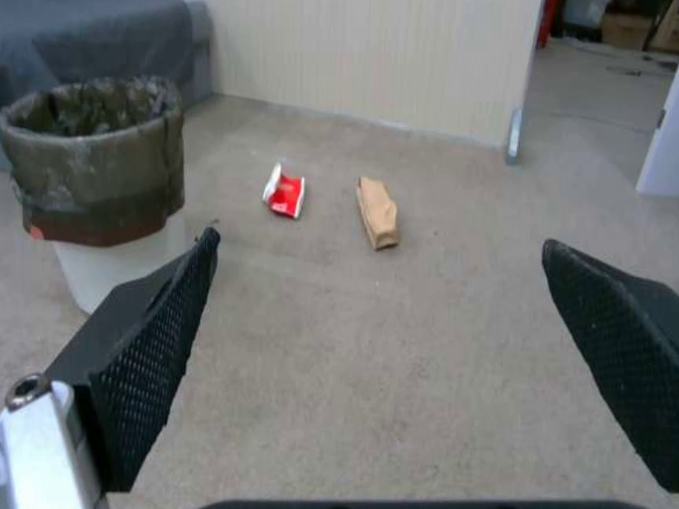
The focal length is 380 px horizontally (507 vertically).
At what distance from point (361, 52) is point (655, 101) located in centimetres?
182.9

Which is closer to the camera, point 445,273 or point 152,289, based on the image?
point 152,289

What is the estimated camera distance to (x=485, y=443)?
0.542 m

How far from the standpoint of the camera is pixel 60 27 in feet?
3.205

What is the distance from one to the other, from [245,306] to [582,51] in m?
3.677

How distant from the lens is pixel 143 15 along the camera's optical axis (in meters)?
1.211

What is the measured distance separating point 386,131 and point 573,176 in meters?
0.666

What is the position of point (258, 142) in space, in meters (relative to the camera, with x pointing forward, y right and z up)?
(1.325, -0.277, 0.287)

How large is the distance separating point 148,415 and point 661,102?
111.50 inches

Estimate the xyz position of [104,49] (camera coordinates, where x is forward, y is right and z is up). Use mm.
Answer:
(1081, -651, 427)

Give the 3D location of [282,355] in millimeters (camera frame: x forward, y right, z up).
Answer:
(653, -96, -129)

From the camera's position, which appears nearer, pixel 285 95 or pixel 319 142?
pixel 319 142

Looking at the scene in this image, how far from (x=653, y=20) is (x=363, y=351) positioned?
4727mm

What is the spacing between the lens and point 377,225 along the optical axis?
2.912ft

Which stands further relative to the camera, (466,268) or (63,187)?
(466,268)

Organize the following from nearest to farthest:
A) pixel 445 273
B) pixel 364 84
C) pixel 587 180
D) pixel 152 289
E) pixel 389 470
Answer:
pixel 152 289
pixel 389 470
pixel 445 273
pixel 587 180
pixel 364 84

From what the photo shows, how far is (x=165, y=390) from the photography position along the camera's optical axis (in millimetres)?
94

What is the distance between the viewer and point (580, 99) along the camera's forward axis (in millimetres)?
2021

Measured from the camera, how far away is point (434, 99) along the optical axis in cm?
143.4

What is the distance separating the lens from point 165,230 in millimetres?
680

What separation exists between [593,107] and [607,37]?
250.3 centimetres

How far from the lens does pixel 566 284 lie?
107 mm

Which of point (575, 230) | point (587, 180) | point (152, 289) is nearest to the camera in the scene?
point (152, 289)
